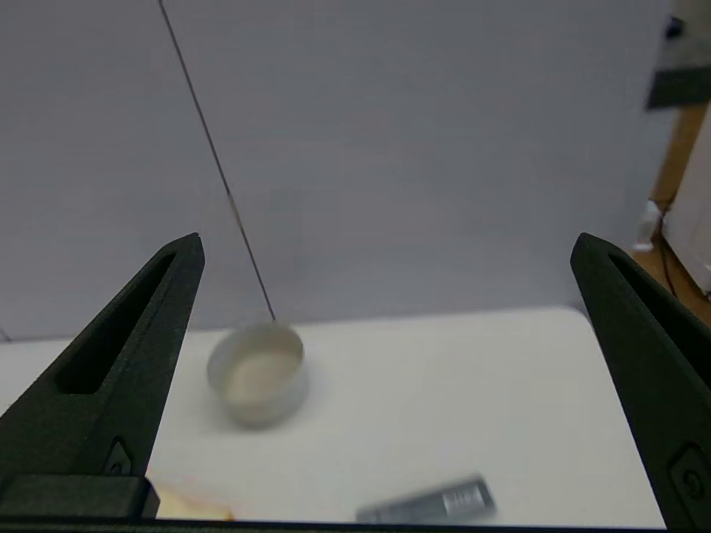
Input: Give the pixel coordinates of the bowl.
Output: (258,374)
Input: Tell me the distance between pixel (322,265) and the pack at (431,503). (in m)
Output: 0.278 m
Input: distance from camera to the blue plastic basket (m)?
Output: The camera can't see the blue plastic basket from here.
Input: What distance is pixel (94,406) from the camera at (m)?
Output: 0.074 m
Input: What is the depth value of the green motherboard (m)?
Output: I'd need a view that shows the green motherboard, and this one doesn't.
